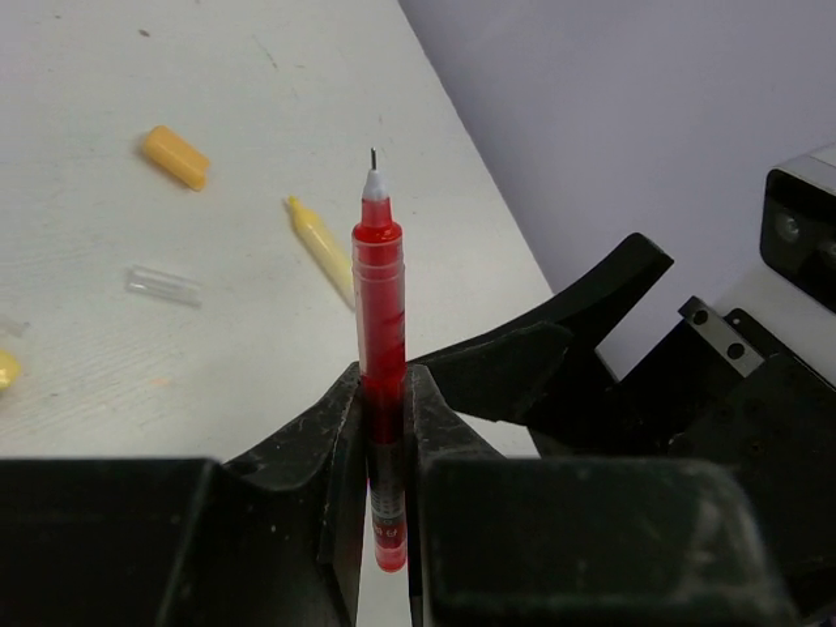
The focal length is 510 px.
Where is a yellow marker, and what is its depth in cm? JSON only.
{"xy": [166, 149], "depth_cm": 32.8}
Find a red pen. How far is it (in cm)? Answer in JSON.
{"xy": [379, 235], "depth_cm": 9.1}
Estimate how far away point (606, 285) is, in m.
0.205
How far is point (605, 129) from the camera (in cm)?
62.0
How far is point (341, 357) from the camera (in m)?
0.386
